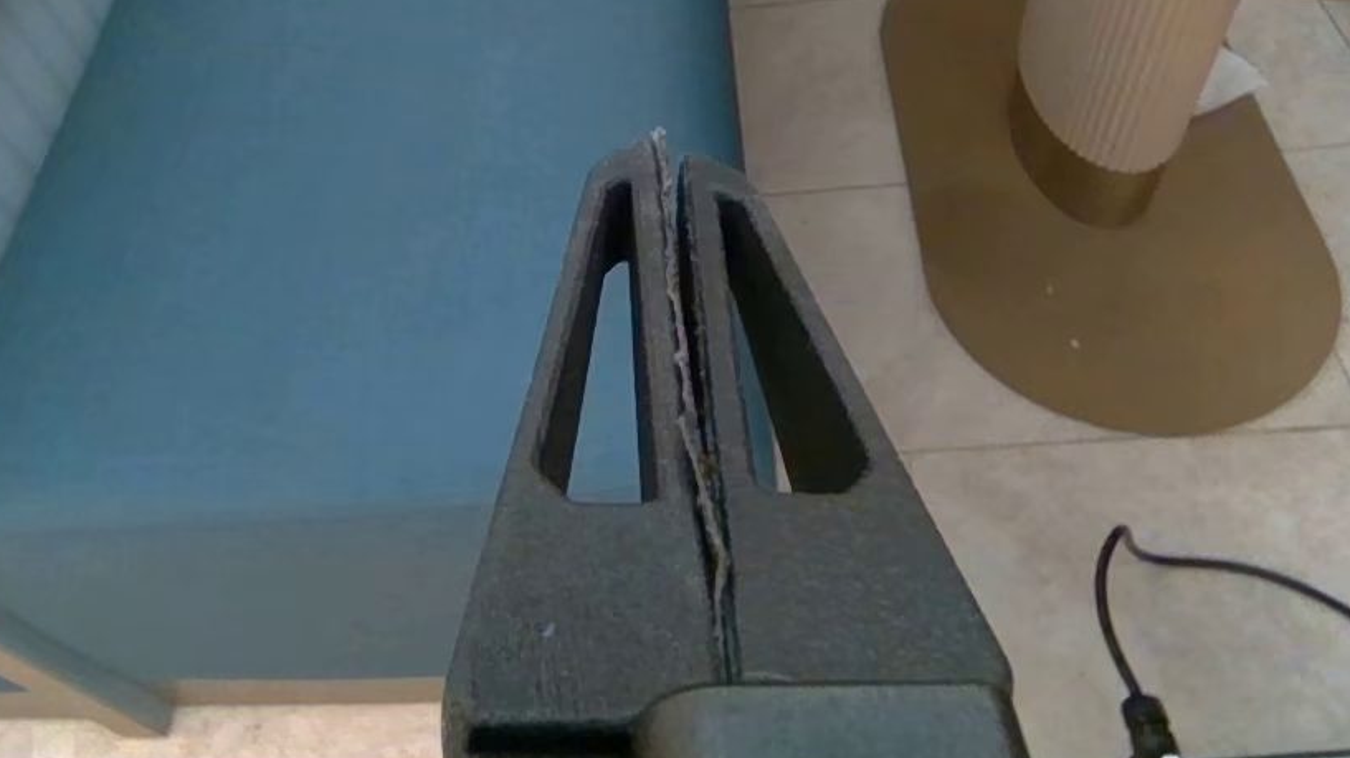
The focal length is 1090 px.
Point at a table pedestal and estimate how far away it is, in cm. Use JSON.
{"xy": [1129, 268], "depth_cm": 110.8}
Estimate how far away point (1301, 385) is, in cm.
100.7
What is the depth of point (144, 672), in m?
0.868
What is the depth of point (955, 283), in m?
1.130
